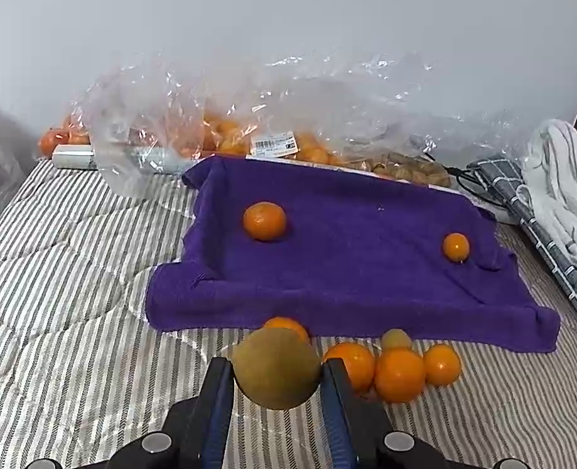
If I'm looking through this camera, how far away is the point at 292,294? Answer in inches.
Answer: About 11.2 in.
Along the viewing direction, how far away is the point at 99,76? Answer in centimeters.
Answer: Looks like 49.9 cm.
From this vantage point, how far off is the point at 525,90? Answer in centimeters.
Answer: It's roughly 58.2 cm from the lens.
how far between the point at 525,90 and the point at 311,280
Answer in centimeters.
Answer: roughly 57.3 cm
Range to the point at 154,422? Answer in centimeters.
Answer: Roughly 22.0 cm from the viewpoint.
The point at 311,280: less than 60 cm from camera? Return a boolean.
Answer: true
